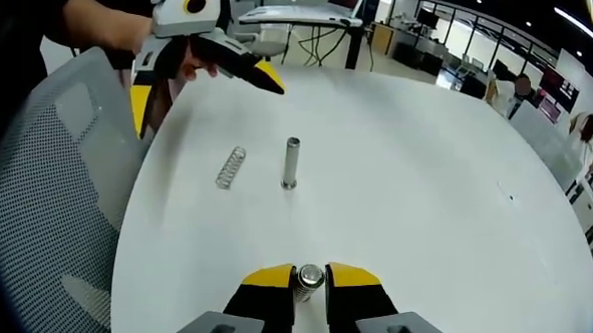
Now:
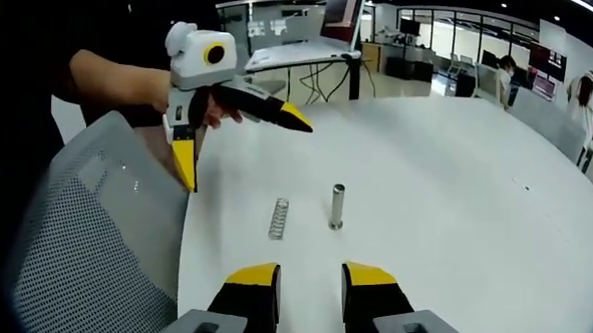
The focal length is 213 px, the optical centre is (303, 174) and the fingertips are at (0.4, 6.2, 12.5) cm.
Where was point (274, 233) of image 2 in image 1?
[222, 182]
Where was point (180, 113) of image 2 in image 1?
[148, 59]
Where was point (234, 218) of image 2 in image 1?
[189, 162]
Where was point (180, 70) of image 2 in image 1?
[158, 17]
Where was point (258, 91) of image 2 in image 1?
[236, 46]
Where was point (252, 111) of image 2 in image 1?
[225, 66]
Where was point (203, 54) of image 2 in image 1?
[182, 3]
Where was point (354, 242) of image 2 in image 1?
[305, 206]
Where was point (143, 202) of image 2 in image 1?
[110, 137]
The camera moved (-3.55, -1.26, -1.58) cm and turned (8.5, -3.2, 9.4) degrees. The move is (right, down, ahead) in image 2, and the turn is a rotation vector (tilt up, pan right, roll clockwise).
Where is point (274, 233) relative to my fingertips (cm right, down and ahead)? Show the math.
Match in image 1: (222, 182)
Lens distortion: too large to triangulate
Estimated depth: about 23.2 cm
Right of the camera: about -3.2 cm
Down from the camera: about 6.7 cm
From the fingertips = (right, down, depth) - fingertips = (-3.2, 6.7, 23.2) - (0.4, 6.2, 12.5) = (-3.6, 0.5, 10.7) cm
Between the fingers? no
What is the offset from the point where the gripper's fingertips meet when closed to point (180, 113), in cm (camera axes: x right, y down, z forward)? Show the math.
Match in image 1: (148, 59)
Lens distortion: too large to triangulate
Estimated depth: about 18.1 cm
Right of the camera: about -12.3 cm
Down from the camera: about -6.0 cm
From the fingertips = (right, down, depth) - fingertips = (-12.3, -6.0, 18.1) - (0.4, 6.2, 12.5) = (-12.7, -12.2, 5.6) cm
Between the fingers? no
